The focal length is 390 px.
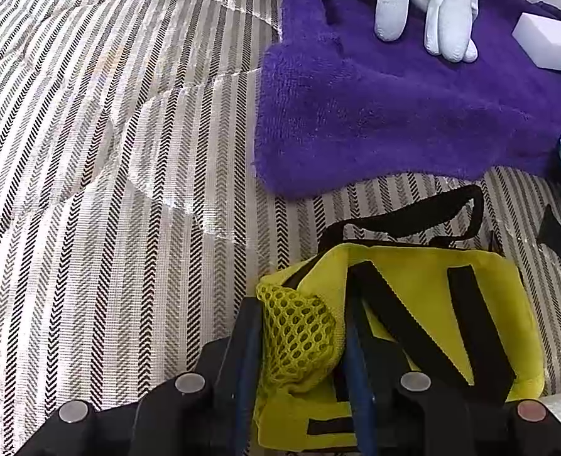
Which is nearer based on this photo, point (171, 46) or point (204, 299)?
point (204, 299)

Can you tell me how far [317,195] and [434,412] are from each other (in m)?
0.105

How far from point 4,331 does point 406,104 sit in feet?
0.577

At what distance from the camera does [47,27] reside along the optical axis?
171mm

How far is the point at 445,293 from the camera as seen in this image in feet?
0.409

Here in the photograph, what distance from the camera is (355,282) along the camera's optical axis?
0.125m

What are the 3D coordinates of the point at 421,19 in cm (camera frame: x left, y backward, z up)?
(-10.4, -24.1, 15.5)

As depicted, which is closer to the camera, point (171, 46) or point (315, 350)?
point (315, 350)

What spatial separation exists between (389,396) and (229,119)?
0.132m

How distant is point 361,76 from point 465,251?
0.077m

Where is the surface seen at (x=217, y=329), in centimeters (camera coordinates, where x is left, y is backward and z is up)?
(2.1, -12.3, -3.4)

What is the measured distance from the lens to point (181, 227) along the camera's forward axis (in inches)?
5.41

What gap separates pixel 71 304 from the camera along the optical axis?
0.378 feet

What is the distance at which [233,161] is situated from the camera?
155 mm

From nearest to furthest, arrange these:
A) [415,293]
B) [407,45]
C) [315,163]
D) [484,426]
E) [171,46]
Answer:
1. [484,426]
2. [415,293]
3. [315,163]
4. [171,46]
5. [407,45]

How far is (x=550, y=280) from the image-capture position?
164 mm

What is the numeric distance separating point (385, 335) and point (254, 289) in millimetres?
47

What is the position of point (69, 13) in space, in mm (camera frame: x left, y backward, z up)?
(129, -180, 127)

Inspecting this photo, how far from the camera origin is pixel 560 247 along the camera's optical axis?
17.6 centimetres

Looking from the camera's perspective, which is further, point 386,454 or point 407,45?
point 407,45

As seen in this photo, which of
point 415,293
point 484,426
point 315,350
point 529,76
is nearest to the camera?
point 484,426

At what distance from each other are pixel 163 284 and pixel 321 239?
0.200 ft

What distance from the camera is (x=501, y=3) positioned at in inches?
10.97
